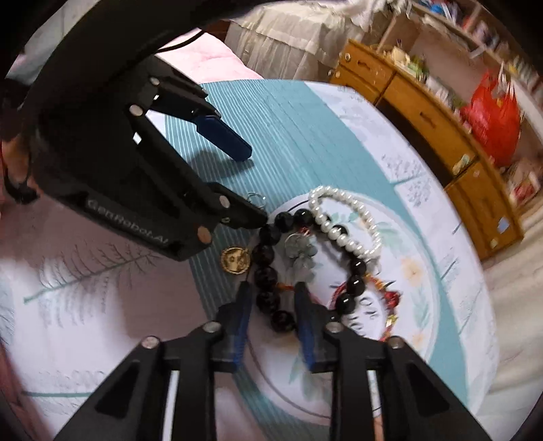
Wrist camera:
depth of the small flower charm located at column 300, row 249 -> 14.7 cm
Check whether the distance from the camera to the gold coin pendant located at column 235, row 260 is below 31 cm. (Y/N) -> Y
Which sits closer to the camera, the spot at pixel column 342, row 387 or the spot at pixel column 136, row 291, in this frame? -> The spot at pixel column 342, row 387
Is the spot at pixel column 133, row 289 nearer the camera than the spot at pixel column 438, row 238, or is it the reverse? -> The spot at pixel column 133, row 289
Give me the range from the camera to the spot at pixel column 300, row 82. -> 29.1 cm
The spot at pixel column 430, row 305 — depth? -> 16.0 cm
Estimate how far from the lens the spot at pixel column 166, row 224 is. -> 6.9 cm
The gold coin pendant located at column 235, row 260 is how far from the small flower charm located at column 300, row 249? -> 4.7 cm
